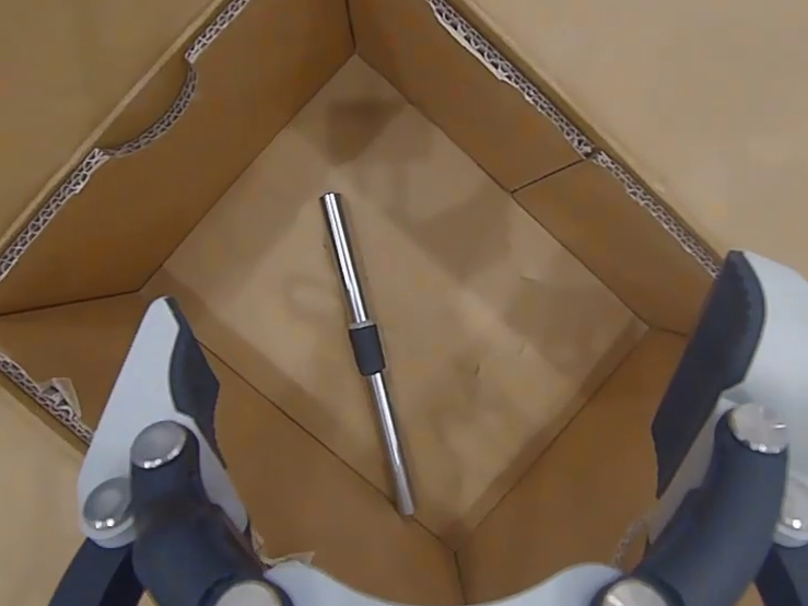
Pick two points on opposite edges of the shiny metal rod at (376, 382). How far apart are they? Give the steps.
Actual size: about 21.9 cm
Edge pixels: (329, 194), (409, 515)
Apparent size = sqrt((409 - 329)^2 + (515 - 194)^2) = 331 px
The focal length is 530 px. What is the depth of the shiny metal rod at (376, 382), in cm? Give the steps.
Distance from the camera = focal length * actual size / apparent size = 530 * 21.9 / 331 = 35.1 cm
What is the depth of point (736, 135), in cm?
20.9
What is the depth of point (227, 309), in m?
0.354
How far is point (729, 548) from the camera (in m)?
0.066
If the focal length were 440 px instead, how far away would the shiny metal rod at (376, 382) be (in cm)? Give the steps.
Distance from the camera = focal length * actual size / apparent size = 440 * 21.9 / 331 = 29.1 cm
